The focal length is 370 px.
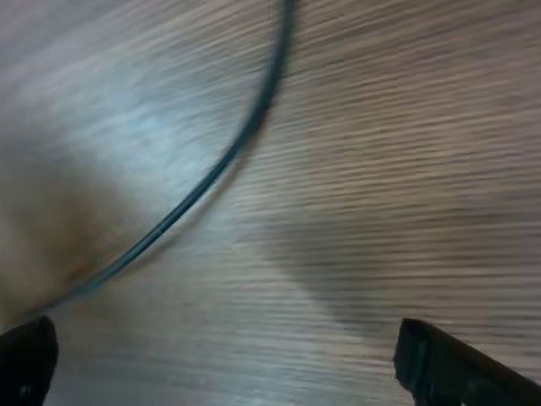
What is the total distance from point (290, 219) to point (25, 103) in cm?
14.8

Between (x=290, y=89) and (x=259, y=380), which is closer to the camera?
(x=290, y=89)

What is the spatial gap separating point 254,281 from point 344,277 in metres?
0.035

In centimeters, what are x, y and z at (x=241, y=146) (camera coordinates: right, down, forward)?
(-1.1, -2.1, 13.6)

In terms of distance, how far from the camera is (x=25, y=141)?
177mm

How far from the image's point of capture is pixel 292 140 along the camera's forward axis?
0.424ft

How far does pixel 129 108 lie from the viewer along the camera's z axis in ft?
0.494

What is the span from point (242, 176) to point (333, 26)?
5.9 cm

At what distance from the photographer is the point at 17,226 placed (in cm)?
19.2

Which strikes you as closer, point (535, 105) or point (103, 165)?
point (535, 105)

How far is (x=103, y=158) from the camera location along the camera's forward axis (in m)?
0.160

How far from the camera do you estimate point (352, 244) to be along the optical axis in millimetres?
129

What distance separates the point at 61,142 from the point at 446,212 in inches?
6.57

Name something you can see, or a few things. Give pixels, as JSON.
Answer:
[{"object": "cable strand", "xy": [203, 192]}]

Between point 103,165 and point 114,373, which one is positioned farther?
point 114,373

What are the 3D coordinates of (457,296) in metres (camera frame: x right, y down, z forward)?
(0.058, 0.029, 0.120)

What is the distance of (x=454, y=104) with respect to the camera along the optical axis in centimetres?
11.1

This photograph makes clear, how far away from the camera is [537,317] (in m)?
0.114
